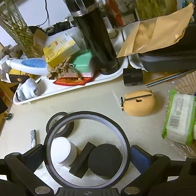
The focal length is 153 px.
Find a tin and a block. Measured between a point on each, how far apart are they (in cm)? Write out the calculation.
Tin: at (62, 150), depth ~ 26.4 cm
Block: at (82, 159), depth ~ 26.2 cm
Offset in the image plane ~ 4.0 cm
Depth offset = 26.4 - 26.2 = 0.2 cm
Distance = sqrt(offset in the image plane**2 + depth offset**2) = sqrt(4.0**2 + 0.2**2) = 4.0 cm
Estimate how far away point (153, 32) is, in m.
0.273
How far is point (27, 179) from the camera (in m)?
0.063
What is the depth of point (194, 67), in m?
0.263
